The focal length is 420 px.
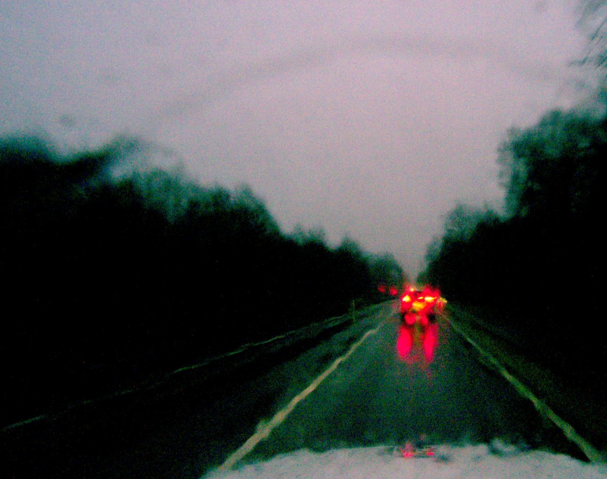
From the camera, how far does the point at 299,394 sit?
243 inches

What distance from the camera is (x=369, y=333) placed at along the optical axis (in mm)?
14589

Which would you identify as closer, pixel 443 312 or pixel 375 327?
pixel 375 327

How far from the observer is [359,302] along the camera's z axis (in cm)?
3825

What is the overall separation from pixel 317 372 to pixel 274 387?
3.40ft

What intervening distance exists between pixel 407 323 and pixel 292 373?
12.5 metres

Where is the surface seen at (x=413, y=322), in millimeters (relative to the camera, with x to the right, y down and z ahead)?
(5026, 3819, 18994)

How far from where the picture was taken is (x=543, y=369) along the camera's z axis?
695 cm

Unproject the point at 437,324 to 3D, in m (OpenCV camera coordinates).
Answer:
(6.20, 3.90, 18.70)

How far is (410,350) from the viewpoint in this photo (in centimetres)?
1883

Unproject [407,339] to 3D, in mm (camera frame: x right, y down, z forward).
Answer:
(4773, 4627, 18955)

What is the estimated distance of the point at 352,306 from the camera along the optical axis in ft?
125

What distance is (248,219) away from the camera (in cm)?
4381

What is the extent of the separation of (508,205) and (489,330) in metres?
20.4

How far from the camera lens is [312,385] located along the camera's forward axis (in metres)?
6.65

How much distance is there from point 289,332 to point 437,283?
24.0 ft

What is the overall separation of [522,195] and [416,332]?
8.89 metres

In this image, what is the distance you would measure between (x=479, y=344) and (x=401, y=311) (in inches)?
347

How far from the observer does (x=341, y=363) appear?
8899mm
